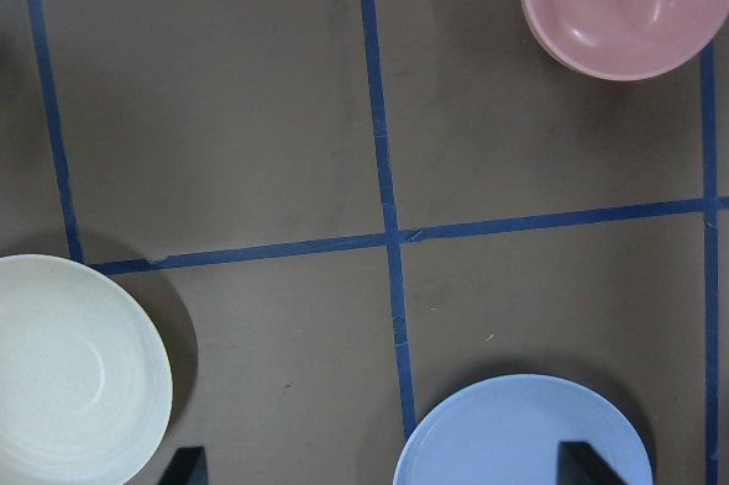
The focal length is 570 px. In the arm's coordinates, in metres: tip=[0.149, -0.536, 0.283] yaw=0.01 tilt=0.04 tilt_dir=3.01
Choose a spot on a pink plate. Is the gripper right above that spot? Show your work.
Pink plate: at (618, 16)
Going straight down, the gripper lands at: (368, 292)
Gap right in the picture ~ 0.179 m
Gap up in the picture ~ 0.199 m
Picture right, in the arm's axes = (cos(yaw), sin(yaw)) = (cos(0.01), sin(0.01)) = (1.000, 0.010)
Picture up, in the arm's axes = (-sin(yaw), cos(yaw)) = (-0.010, 1.000)
Move = gap right * picture right + gap up * picture up = 0.179 * (1.000, 0.010) + 0.199 * (-0.010, 1.000) = (0.177, 0.201) m
Goal = tip + move = (0.149, -0.536) + (0.177, 0.201) = (0.326, -0.335) m
Length of the move = sqrt(0.177**2 + 0.201**2) = 0.268 m
Lined up (within 0.02 m)? 0.268 >= 0.02, so no
